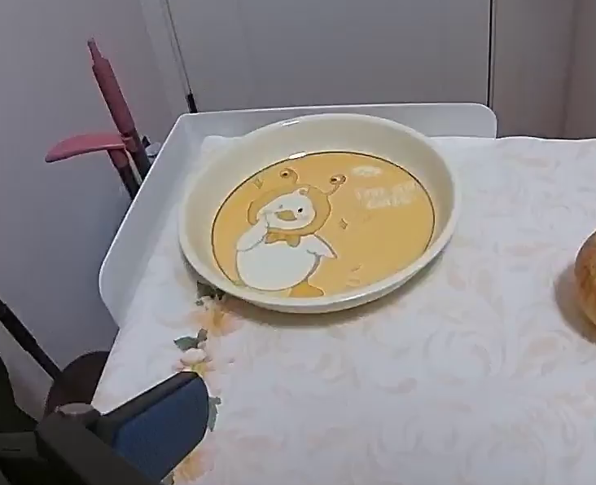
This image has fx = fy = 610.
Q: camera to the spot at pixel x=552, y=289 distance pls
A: approx. 36.7 centimetres
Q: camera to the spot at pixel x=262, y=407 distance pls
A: approx. 34.5 centimetres
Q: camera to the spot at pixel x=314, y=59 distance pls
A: approx. 140.7 centimetres
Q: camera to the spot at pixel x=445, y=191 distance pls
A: approx. 41.6 centimetres
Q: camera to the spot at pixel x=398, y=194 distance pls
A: approx. 44.7 centimetres
